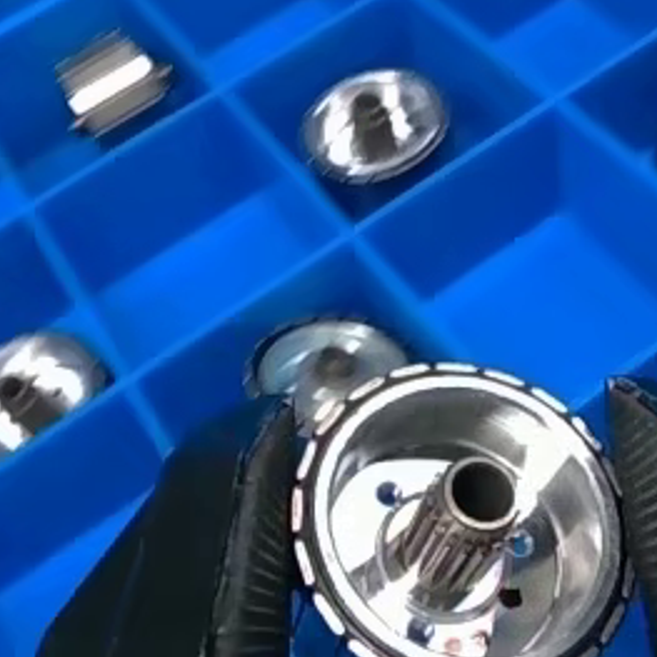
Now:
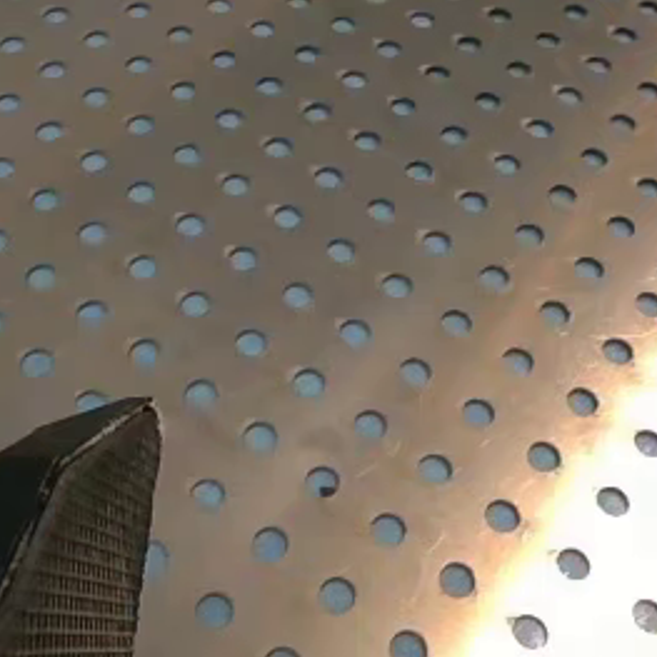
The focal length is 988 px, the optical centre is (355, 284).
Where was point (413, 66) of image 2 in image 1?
out of view
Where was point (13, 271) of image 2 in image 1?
out of view
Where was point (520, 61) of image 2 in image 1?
out of view
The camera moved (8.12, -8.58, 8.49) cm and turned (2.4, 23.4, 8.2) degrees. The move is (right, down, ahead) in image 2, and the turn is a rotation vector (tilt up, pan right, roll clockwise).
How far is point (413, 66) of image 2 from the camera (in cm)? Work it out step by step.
Same point in image 1: out of view, so can't triangulate
Depth by eye ≈ 25.6 cm
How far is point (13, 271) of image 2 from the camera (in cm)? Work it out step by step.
Same point in image 1: out of view, so can't triangulate
Depth by eye ≈ 21.1 cm
